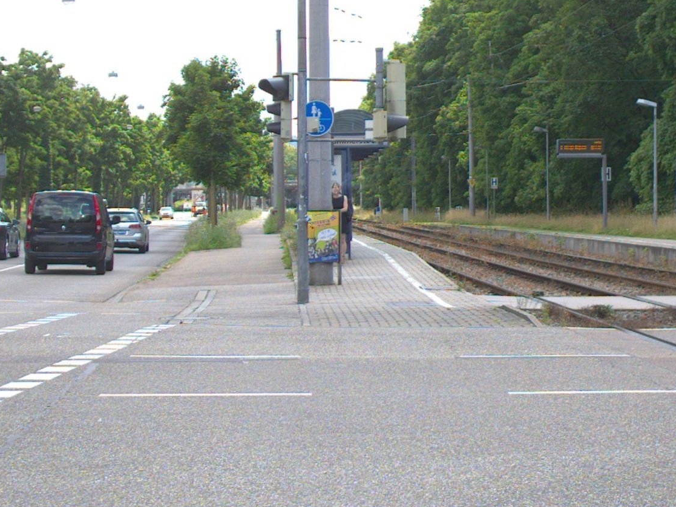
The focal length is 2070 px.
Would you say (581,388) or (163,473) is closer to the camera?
(163,473)

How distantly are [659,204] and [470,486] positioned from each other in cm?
6606

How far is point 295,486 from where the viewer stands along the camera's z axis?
33.9 ft

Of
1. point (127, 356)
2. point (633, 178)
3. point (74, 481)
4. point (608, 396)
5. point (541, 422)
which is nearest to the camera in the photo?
point (74, 481)

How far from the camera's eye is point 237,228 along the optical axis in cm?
6844

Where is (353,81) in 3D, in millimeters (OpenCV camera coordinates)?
(214, -2454, 29691)

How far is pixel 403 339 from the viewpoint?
21.3 metres

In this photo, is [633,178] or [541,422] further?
[633,178]

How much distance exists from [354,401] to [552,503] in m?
4.86

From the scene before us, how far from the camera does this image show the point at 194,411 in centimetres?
1405

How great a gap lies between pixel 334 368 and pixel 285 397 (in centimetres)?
271

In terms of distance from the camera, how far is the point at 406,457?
1142 cm

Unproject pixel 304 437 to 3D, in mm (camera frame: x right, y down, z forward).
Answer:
(-205, 1095, 12467)

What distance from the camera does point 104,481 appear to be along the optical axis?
1061cm

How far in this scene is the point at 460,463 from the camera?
1127cm

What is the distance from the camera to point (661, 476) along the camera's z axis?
10.7 meters

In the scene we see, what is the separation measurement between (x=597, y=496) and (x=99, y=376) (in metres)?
7.36

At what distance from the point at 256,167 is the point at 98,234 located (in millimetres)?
28143

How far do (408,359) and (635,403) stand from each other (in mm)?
4329

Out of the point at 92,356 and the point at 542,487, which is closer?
the point at 542,487

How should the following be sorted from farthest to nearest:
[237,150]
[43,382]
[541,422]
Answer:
[237,150]
[43,382]
[541,422]

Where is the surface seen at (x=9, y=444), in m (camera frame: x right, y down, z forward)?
(-1.92, 1.11, 12.13)

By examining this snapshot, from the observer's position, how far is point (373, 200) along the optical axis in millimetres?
42144
